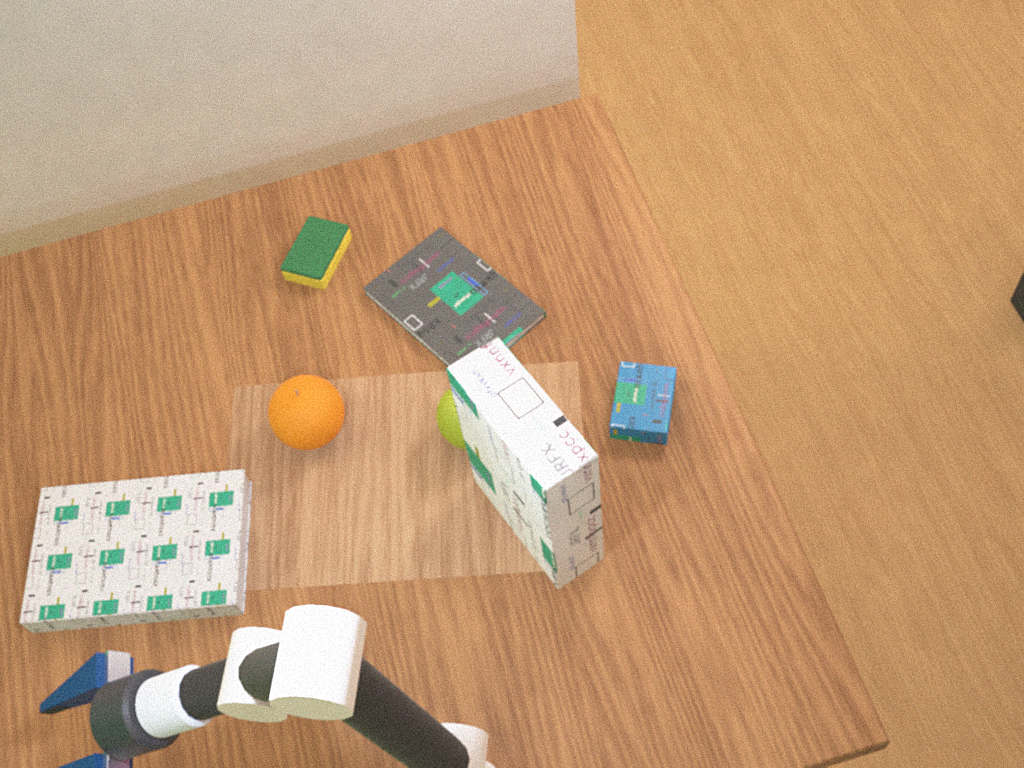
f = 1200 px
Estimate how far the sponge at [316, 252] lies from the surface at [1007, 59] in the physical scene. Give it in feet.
6.2
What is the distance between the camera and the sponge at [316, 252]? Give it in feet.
4.8
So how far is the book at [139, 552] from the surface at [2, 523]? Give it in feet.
0.6
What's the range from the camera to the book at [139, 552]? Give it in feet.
4.2
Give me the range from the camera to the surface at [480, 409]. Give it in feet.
3.6
